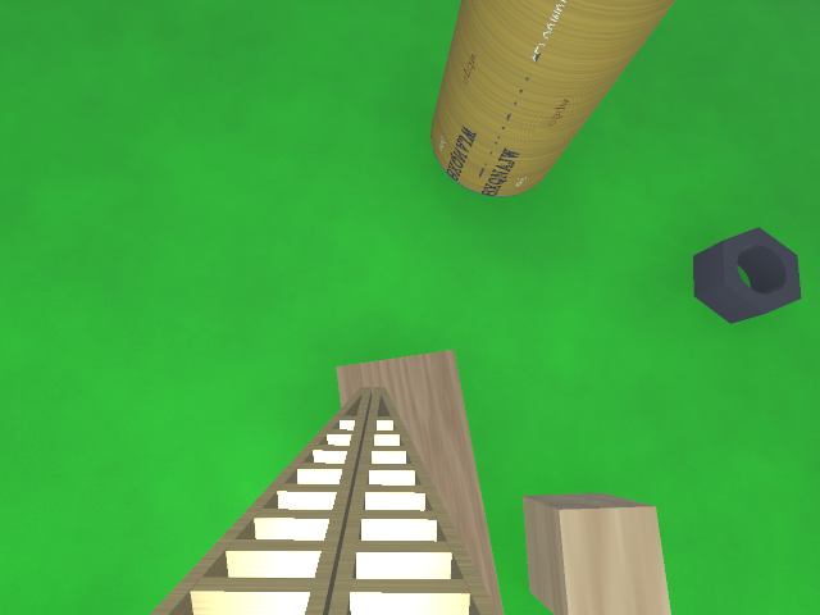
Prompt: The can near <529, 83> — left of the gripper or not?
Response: no

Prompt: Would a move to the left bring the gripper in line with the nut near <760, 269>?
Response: no

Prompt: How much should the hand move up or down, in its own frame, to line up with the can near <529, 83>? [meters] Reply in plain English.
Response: Target offset 0.10 m up.

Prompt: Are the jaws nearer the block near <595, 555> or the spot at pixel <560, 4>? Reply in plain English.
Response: It would be the block near <595, 555>.

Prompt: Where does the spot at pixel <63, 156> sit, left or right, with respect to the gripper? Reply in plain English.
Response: Looks like left.

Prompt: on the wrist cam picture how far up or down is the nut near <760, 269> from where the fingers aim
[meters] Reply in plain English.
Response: Target offset 0.02 m up.

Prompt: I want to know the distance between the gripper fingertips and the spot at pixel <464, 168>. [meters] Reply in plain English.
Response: Estimated at 0.12 m.

